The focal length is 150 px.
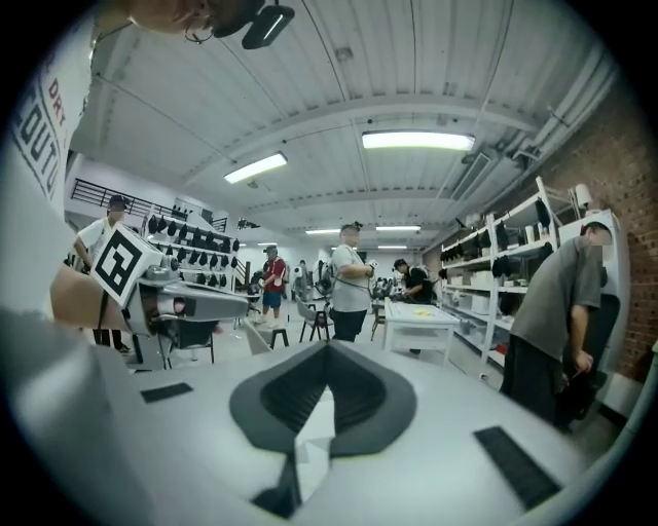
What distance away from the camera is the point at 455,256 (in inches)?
105.63

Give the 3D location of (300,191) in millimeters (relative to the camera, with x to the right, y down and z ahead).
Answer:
(-687, -1556, 3136)

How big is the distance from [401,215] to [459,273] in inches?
84.73

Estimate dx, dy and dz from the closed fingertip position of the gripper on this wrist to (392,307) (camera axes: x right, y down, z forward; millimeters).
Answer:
(653, 430, 1461)

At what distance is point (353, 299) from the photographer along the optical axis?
144.0 cm

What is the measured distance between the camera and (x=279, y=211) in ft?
12.642

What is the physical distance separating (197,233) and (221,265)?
82.2 centimetres

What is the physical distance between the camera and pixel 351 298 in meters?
1.439

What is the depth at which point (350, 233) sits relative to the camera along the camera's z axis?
1.595 m

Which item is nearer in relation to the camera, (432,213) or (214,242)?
(214,242)

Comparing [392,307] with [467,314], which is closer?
[392,307]

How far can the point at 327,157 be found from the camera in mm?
2125

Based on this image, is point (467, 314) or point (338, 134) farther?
point (467, 314)

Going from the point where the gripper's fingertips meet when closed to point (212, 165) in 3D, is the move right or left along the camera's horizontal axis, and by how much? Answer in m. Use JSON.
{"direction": "left", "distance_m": 1.902}

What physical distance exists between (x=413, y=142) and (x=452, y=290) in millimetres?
2904

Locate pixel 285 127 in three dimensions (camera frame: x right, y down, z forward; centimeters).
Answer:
(-53.3, -153.4, 137.4)

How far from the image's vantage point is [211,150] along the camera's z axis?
171.8 centimetres

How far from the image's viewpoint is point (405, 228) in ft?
12.921

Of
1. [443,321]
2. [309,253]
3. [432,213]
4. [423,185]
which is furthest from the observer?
[309,253]

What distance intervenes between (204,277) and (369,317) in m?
3.958

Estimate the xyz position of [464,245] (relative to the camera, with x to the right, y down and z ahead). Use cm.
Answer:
(246.7, -33.8, 236.0)

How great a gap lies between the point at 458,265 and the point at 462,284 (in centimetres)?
36.9

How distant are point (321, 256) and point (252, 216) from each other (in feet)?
7.579

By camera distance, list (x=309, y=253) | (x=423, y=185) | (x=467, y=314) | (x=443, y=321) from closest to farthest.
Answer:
(x=443, y=321) → (x=467, y=314) → (x=423, y=185) → (x=309, y=253)

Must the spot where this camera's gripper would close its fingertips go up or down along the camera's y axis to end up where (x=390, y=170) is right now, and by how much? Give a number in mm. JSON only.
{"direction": "up", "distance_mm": 1644}

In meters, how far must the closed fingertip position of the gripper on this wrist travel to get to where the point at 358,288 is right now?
1.395

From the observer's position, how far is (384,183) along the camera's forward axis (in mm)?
2699
